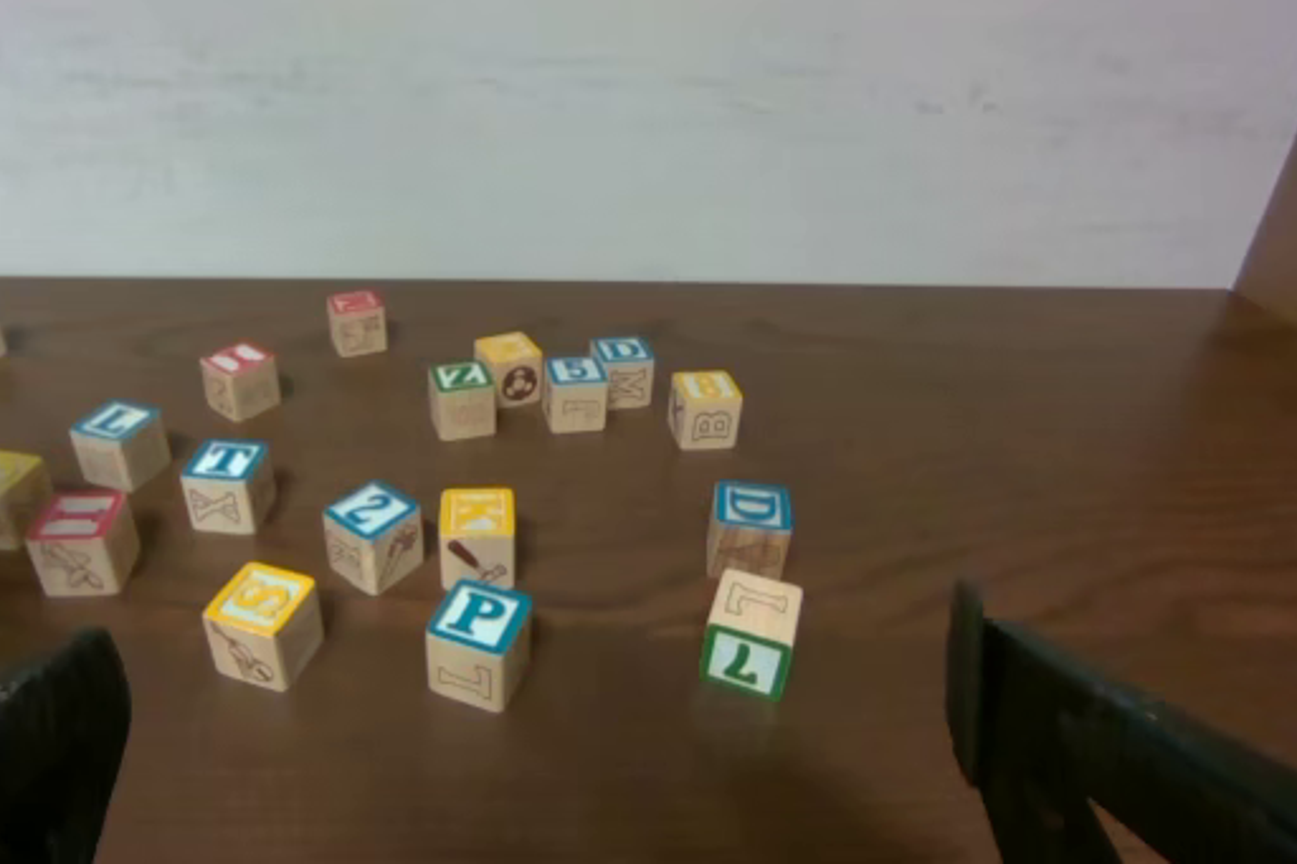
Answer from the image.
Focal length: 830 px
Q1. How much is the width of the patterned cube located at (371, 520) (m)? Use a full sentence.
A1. The width of the patterned cube located at (371, 520) is 0.044 metres.

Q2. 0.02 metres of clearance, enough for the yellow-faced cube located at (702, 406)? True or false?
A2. false

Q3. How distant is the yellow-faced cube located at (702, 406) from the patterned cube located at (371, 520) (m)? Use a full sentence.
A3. The direct distance between the patterned cube located at (371, 520) and the yellow-faced cube located at (702, 406) works out to 0.186 metres.

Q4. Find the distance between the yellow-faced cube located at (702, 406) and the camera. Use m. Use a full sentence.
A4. From where the picture was taken, the yellow-faced cube located at (702, 406) is about 0.427 metres away.

